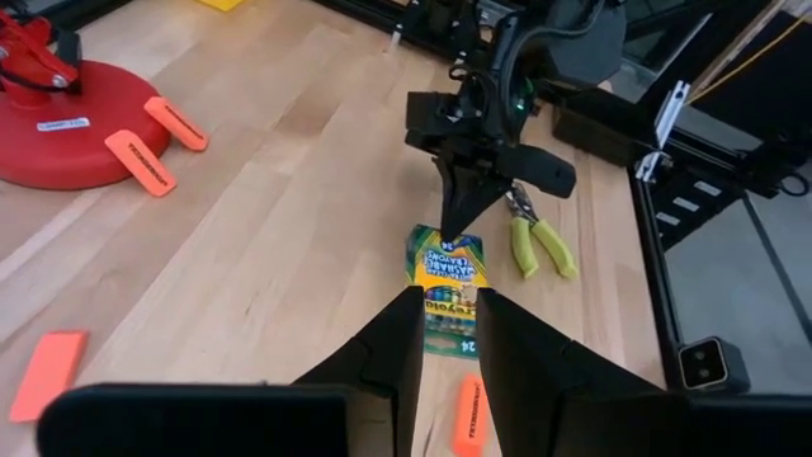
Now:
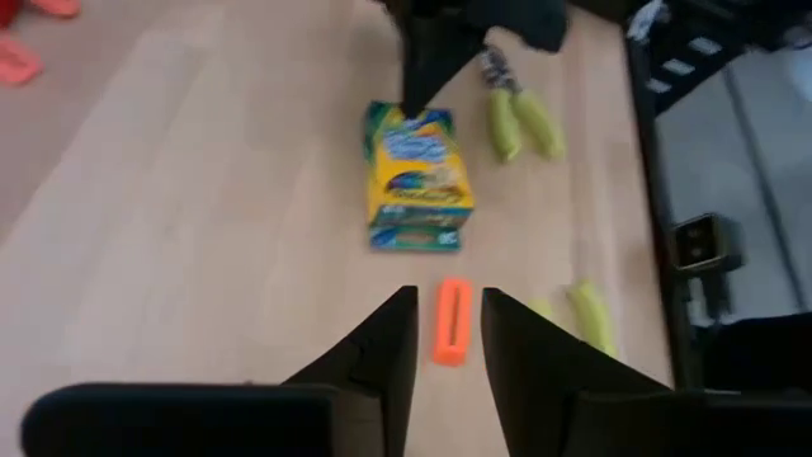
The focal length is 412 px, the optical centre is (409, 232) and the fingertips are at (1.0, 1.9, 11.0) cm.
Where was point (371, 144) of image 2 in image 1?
[413, 260]
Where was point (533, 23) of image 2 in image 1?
[547, 176]
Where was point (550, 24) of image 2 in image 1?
[560, 177]
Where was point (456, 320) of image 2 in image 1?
[474, 415]
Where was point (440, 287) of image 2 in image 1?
[462, 384]
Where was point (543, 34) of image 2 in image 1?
[556, 184]
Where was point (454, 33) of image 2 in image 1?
[486, 179]
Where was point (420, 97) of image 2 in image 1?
[457, 224]
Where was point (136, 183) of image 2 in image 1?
[225, 275]
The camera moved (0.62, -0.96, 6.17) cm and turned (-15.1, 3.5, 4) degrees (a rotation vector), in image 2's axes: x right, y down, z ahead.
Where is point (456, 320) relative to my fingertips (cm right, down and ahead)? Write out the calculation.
Same point in image 1: (474, 415)
Lens distortion: small
Without the rotation = (474, 415) rotated by (15.1, -3.5, -4) degrees = (452, 292)
Parallax in y = 292 - 320 = -28 px
Pixels from centre = 292 - 232 = 60 px
Depth = (focal length · move down - pixels from centre · move ahead) / parallax = (412 · (-0.96) - 60 · 6.17) / (-28) = (-395.52 - 370.2) / (-28) = -765.72 / (-28) = 27.3 cm
Right of the camera = (x - centre x) · depth / focal length = (456 - 409) · 27.3 / 412 = 3.1 cm
Down from the camera = (y - centre y) · depth / focal length = (320 - 232) · 27.3 / 412 = 5.8 cm
Offset = (right, down, depth) - fingertips = (3.1, 5.8, 27.3) - (1.0, 1.9, 11.0) = (2.1, 3.9, 16.3) cm
Between the fingers? no
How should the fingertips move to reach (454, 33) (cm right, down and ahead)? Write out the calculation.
Same point in image 1: (486, 179)
Lens distortion: small
Without the rotation = (486, 179) rotated by (15.1, -3.5, -4) degrees = (457, 58)
Parallax in y = 58 - 33 = 25 px
Pixels from centre = 58 - 232 = -174 px
Depth = (focal length · move down - pixels from centre · move ahead) / parallax = (412 · (-0.96) - (-174) · 6.17) / 25 = (-395.52 - (-1073.58)) / 25 = 678.06 / 25 = 27.1 cm
Right of the camera = (x - centre x) · depth / focal length = (454 - 409) · 27.1 / 412 = 3.0 cm
Down from the camera = (y - centre y) · depth / focal length = (33 - 232) · 27.1 / 412 = -13.1 cm
Offset = (right, down, depth) - fingertips = (3.0, -13.1, 27.1) - (1.0, 1.9, 11.0) = (2.0, -15.0, 16.1) cm
Between the fingers? no
